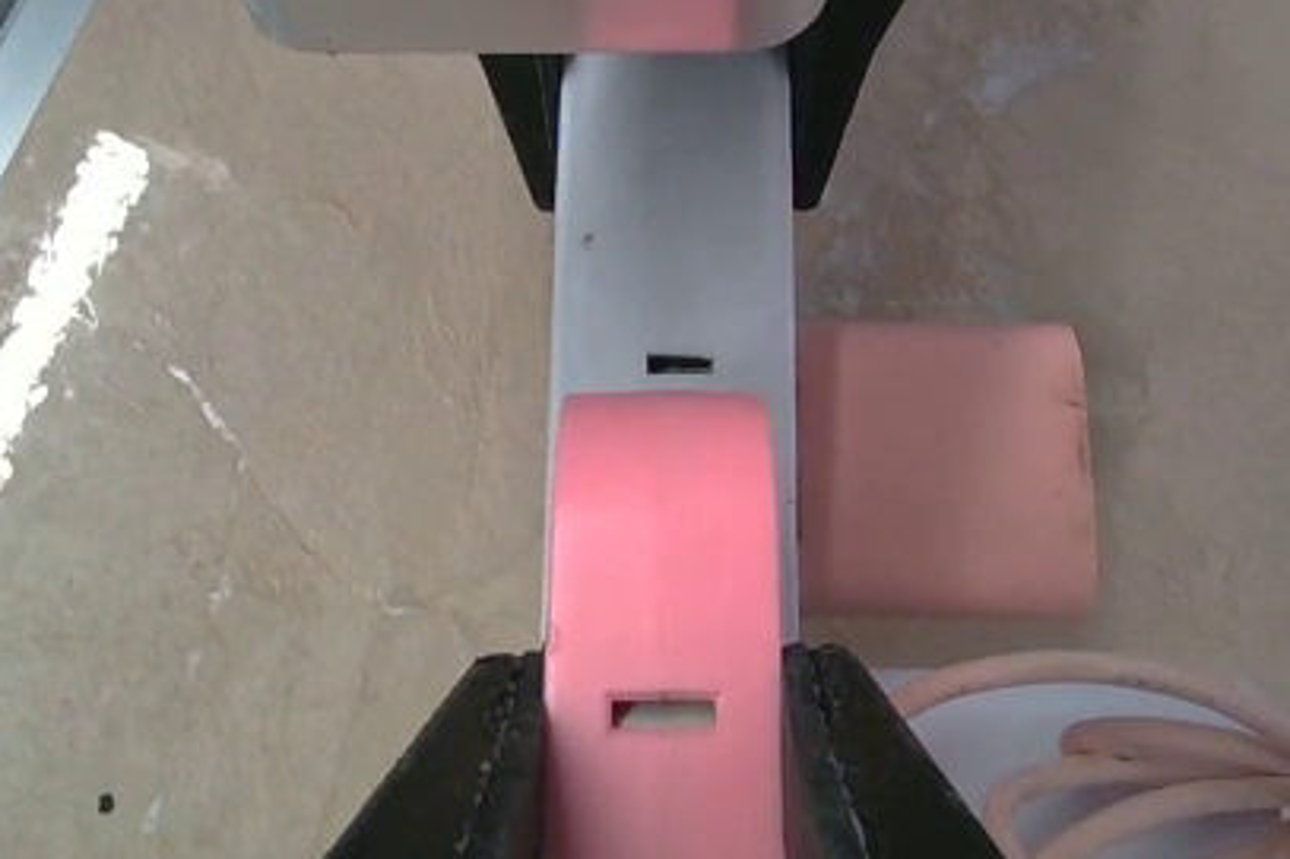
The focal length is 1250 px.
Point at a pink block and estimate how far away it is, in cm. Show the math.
Location: (942, 435)
Edges: (947, 328), (947, 616)
Span in the image = 616 − 328 = 288 px
True span ≈ 4.0 cm
Distance from the camera = focal length × true span / span in the image = 1250 × 4.0 / 288 = 17.4 cm
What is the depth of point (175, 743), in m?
0.206
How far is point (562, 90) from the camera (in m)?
0.168
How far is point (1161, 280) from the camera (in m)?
0.269
